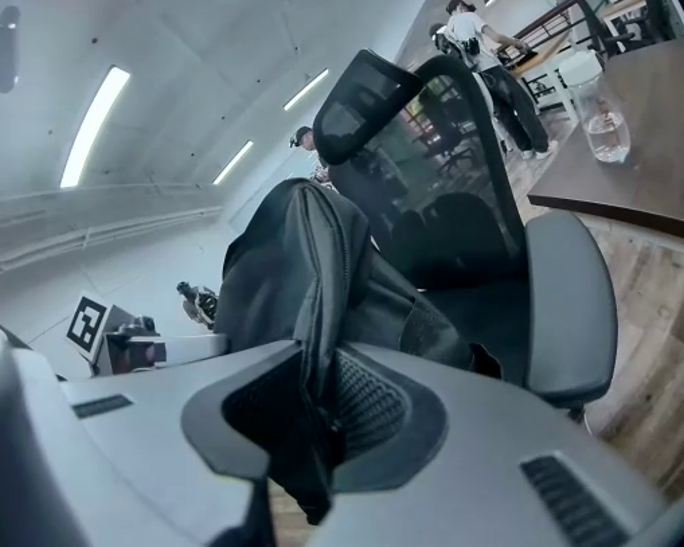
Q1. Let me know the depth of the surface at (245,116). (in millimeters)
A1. That's 3639 millimeters.

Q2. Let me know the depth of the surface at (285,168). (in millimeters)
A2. That's 4527 millimeters.

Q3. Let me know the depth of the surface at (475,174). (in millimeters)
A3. That's 387 millimeters.

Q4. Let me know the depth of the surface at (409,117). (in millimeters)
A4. That's 389 millimeters.

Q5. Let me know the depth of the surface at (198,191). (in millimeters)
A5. That's 4363 millimeters.

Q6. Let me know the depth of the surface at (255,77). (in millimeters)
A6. That's 2792 millimeters.

